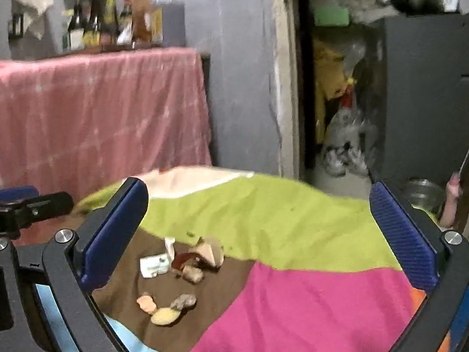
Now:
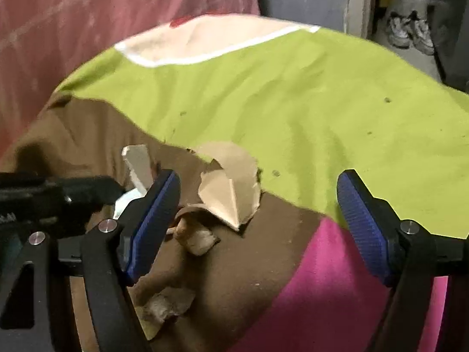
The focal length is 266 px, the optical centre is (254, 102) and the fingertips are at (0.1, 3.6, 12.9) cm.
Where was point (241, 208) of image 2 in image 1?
[214, 258]
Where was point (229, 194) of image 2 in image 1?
[209, 252]
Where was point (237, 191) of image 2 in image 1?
[213, 251]
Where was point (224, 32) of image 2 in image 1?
[193, 177]
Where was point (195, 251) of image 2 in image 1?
[194, 281]
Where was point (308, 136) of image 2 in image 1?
[246, 230]
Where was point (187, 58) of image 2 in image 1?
[172, 194]
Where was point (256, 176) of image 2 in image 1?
[221, 248]
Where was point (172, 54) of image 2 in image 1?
[162, 191]
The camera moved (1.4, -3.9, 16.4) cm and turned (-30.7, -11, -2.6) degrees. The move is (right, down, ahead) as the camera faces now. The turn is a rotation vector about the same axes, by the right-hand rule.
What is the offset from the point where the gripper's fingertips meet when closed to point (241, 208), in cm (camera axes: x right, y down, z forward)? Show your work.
Match in image 1: (214, 258)
Lens distortion: too large to triangulate
Depth by eye ~ 12.9 cm
Right of the camera ~ -0.7 cm
Down from the camera ~ 5.4 cm
Offset = (right, down, depth) - fingertips = (-0.7, 5.4, 12.9) - (0.1, 3.6, 12.9) = (-0.8, 1.8, 0.0) cm
Would closing now pinch that exact spot? maybe
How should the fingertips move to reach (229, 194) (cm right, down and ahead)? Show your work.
Match in image 1: (209, 252)
Lens distortion: too large to triangulate
Depth by eye ~ 12.7 cm
Right of the camera ~ -1.3 cm
Down from the camera ~ 4.6 cm
Offset = (right, down, depth) - fingertips = (-1.3, 4.6, 12.7) - (0.1, 3.6, 12.9) = (-1.4, 1.0, -0.2) cm
Would closing now pinch that exact spot? yes
